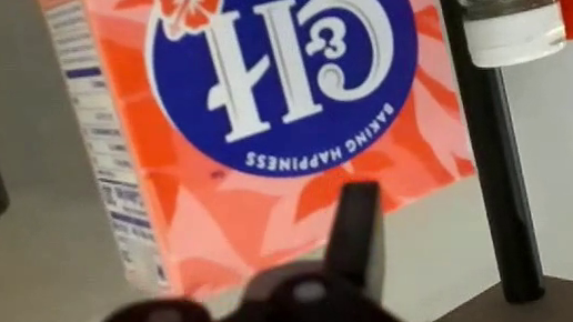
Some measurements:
(1) Point x=293, y=149 is it farther from camera than point x=513, y=185? Return a boolean.
Solution: False
(2) Point x=426, y=255 is it farther from camera than point x=157, y=137? Return a boolean.
Solution: True
(3) Quick check: how far is point x=110, y=154 from point x=157, y=137 (inches)? Leave out the unit.
Solution: 0.7
(4) distance from camera to point x=118, y=183 (inches)? Leave out the unit.
Solution: 8.2
